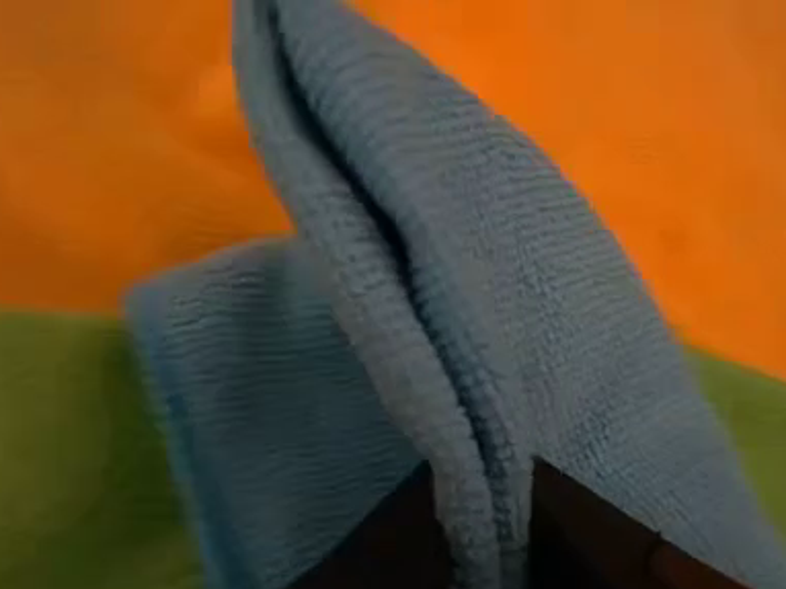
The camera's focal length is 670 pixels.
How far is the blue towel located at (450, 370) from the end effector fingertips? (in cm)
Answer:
About 2.9 cm straight-line.
